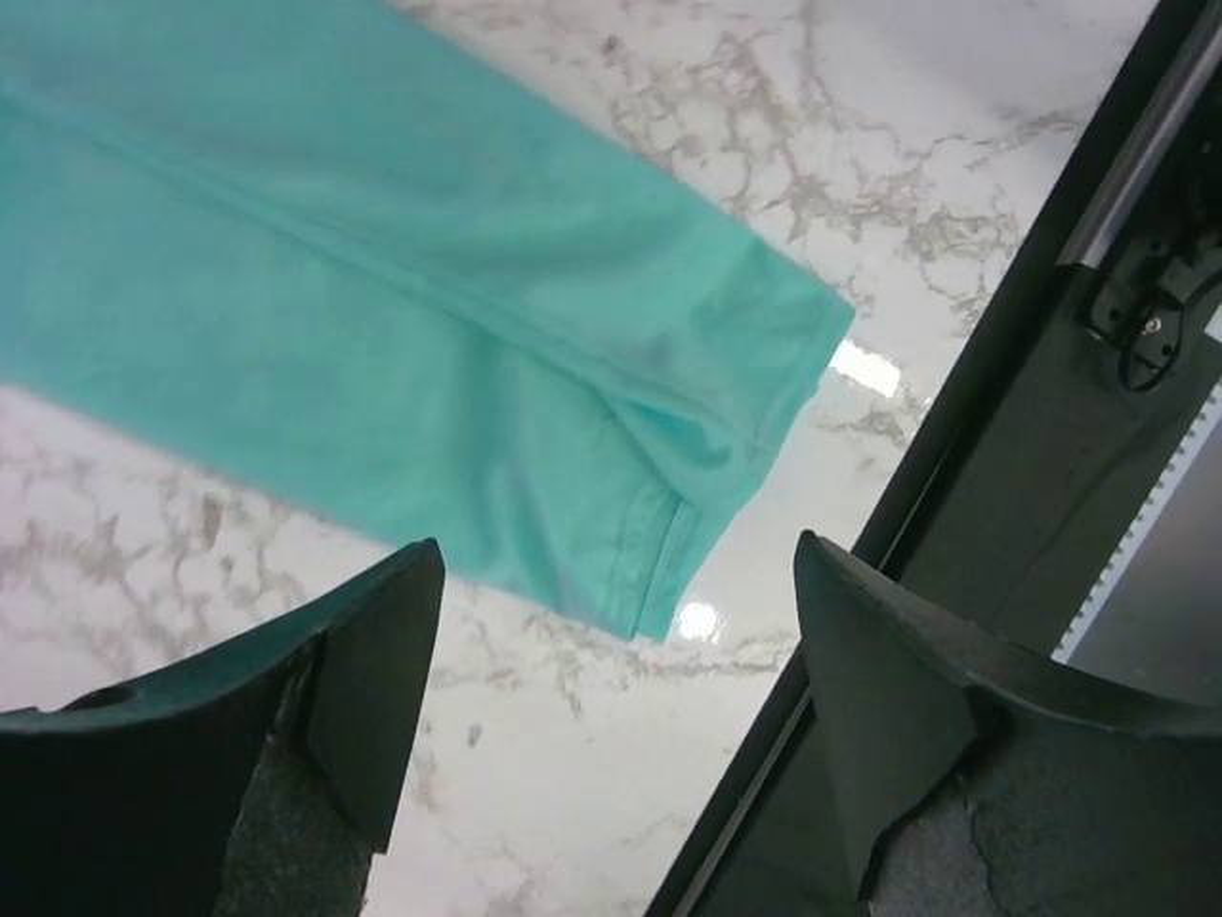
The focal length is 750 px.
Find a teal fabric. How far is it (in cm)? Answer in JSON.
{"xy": [312, 253], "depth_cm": 32.9}
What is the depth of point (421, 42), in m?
0.318
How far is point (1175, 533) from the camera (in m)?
0.433
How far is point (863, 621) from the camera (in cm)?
10.6
